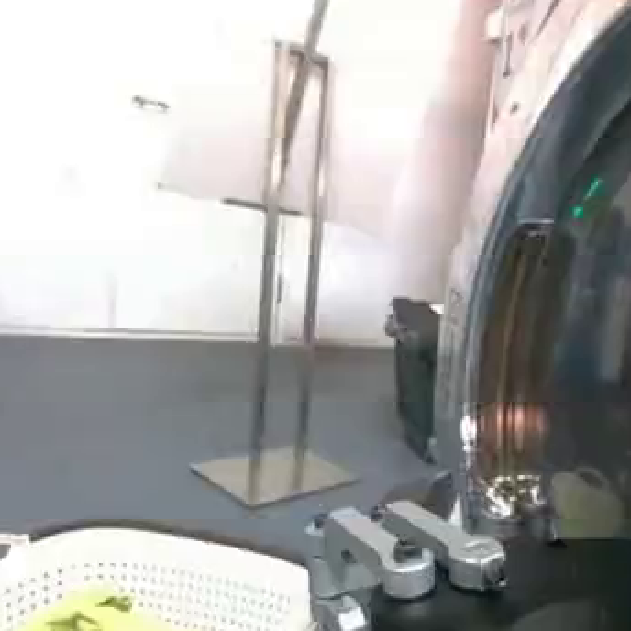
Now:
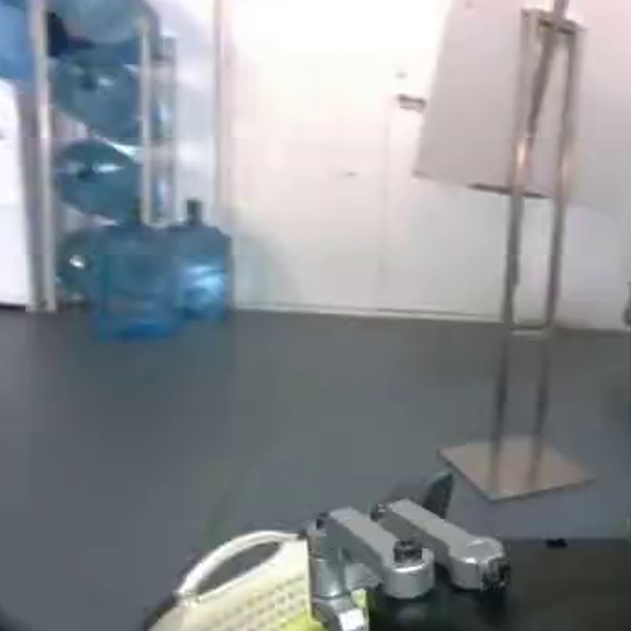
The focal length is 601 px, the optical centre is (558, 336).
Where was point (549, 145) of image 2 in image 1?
[305, 166]
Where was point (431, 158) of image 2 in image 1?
[176, 169]
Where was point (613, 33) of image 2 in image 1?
[365, 70]
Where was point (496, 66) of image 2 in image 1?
[247, 88]
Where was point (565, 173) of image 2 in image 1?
[322, 193]
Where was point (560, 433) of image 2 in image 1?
[322, 442]
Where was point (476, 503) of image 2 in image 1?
[234, 510]
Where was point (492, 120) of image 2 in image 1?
[244, 138]
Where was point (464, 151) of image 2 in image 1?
[215, 165]
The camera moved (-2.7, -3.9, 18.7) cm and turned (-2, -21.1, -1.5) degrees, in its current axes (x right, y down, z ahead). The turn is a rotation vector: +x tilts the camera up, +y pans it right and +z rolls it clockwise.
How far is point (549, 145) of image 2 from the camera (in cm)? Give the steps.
Same point in image 1: (305, 166)
Lens distortion: small
Corrected for the turn = (305, 166) rotated by (2, 21.1, 1.5) degrees = (543, 154)
Shift in y = 154 − 145 = 9 px, too small to triangulate
Depth by eye ≈ 136.9 cm
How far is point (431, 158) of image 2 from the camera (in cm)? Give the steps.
Same point in image 1: (176, 169)
Lens distortion: too large to triangulate
Depth by eye ≈ 131.2 cm
